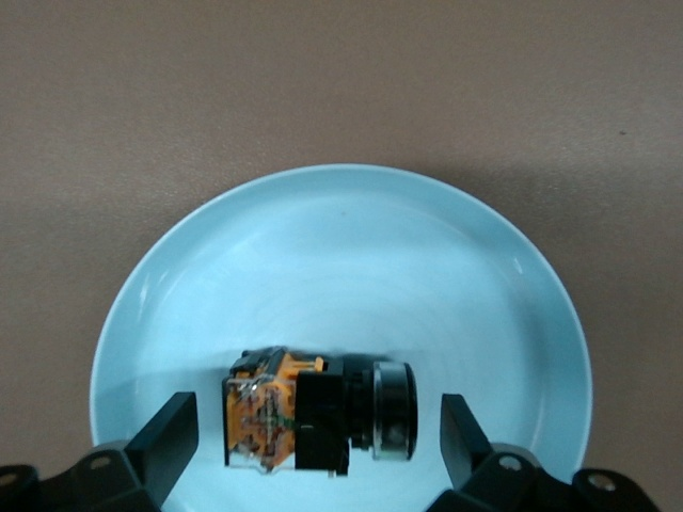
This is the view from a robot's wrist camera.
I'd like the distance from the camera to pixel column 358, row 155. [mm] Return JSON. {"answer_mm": 158}
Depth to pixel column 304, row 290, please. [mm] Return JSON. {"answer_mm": 158}
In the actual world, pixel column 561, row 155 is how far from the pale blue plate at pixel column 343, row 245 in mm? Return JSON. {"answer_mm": 93}
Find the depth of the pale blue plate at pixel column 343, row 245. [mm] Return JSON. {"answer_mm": 155}
